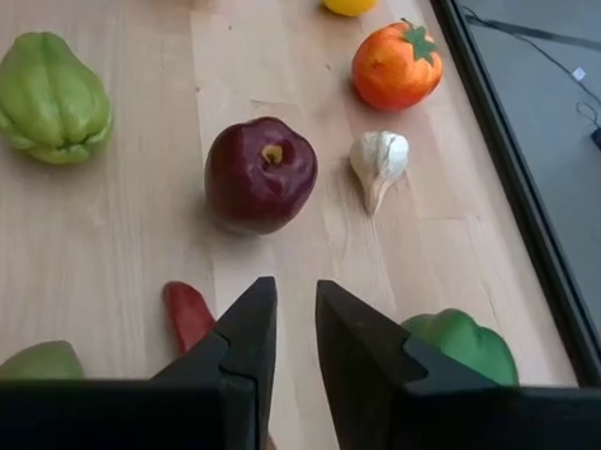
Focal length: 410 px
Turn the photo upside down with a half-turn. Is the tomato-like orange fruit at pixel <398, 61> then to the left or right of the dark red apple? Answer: left
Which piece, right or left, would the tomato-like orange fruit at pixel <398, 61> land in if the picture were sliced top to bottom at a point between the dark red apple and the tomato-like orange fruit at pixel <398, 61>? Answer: right
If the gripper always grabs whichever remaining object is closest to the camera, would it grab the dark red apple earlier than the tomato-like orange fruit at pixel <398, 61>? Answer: yes
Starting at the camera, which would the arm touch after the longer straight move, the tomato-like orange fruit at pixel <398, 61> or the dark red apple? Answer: the tomato-like orange fruit
